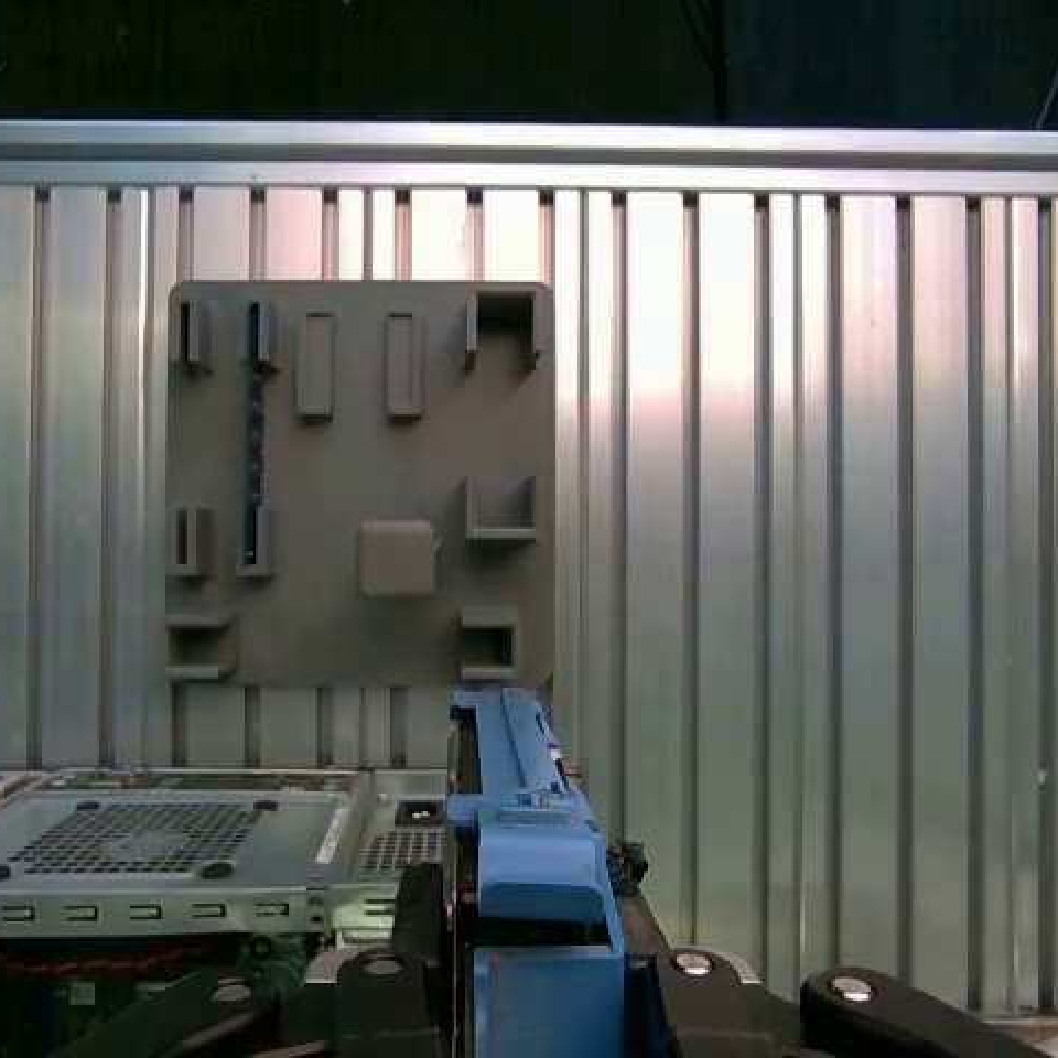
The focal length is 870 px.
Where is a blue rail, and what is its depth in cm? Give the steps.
Location: (521, 827)
Endpoints: (454, 875), (608, 870)
Size in the image = sqrt((608 - 454)**2 + (875 - 870)**2) = 154 px
Real size ~ 2.3 cm
Distance = focal length * real size / size in the image = 870 * 2.3 / 154 = 13.0 cm
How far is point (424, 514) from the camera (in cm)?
46.5
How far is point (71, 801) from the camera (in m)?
0.406
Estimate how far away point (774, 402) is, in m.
0.477
